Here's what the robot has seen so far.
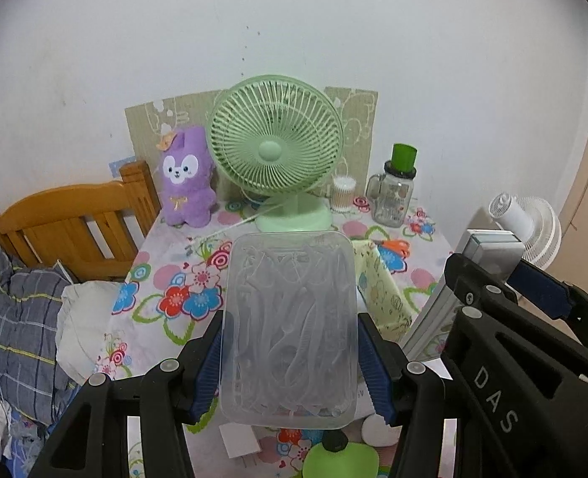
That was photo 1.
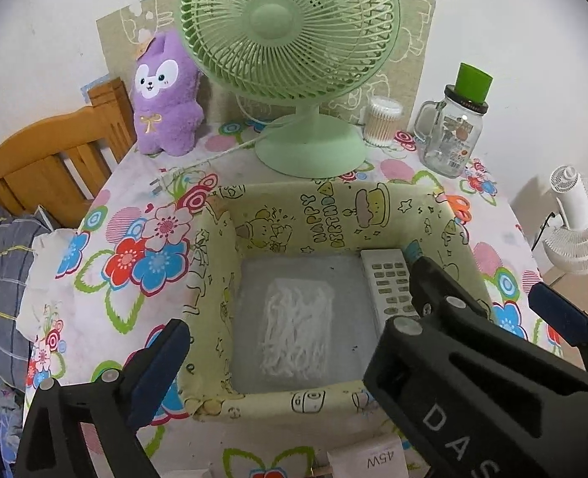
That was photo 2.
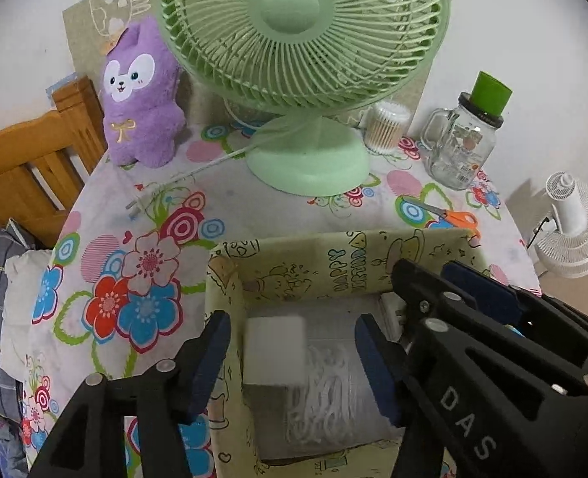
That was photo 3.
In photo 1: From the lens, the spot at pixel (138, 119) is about 0.486 m away.
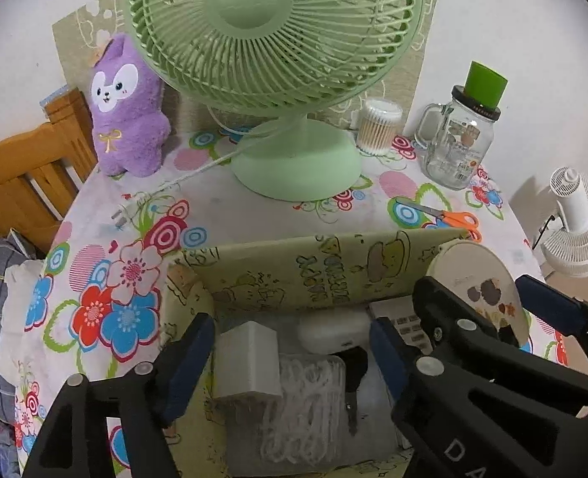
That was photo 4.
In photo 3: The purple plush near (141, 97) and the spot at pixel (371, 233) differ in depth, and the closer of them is the spot at pixel (371, 233).
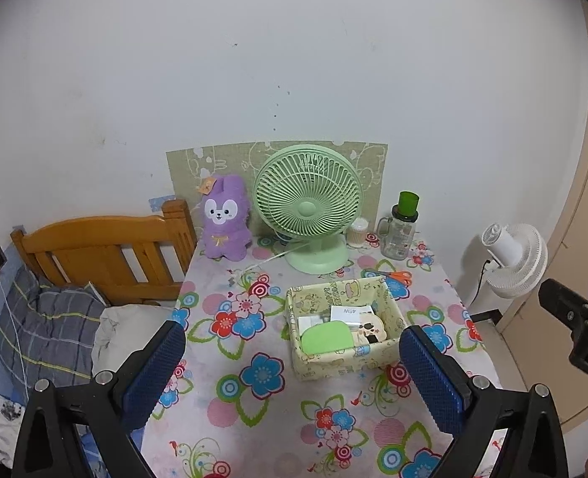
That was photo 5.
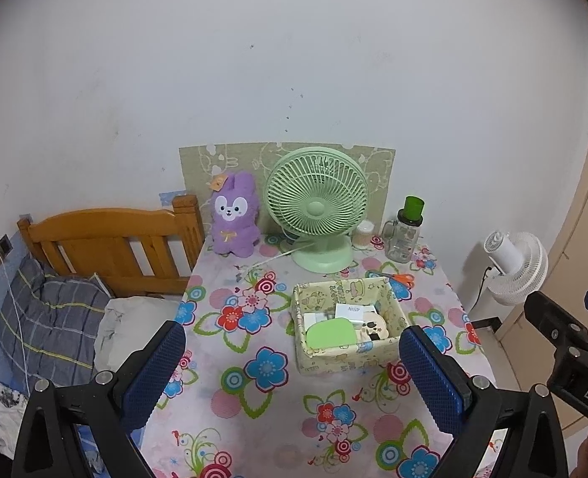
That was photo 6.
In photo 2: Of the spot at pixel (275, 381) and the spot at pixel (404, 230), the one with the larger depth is the spot at pixel (404, 230).
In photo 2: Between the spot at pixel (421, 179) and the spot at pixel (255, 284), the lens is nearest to the spot at pixel (255, 284).
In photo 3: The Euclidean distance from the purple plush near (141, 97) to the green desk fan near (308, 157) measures 0.232 m.
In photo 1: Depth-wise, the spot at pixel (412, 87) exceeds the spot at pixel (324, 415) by 0.400 m.
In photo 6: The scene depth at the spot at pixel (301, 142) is 0.638 m.
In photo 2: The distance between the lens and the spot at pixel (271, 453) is 0.154 m.
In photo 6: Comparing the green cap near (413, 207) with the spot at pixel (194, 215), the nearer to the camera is the green cap near (413, 207).
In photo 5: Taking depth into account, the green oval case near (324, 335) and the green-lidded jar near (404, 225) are 0.359 m apart.
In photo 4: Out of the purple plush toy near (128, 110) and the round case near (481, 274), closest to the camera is the round case.
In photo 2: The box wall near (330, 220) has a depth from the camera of 0.216 m.
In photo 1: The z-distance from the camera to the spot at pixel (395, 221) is 0.552 m.
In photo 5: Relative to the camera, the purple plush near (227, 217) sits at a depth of 0.634 m.
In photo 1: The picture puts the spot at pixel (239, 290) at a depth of 0.113 m.
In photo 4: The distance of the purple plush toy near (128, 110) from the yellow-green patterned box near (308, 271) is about 0.301 m.
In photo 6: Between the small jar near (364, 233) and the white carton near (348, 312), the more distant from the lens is the small jar.
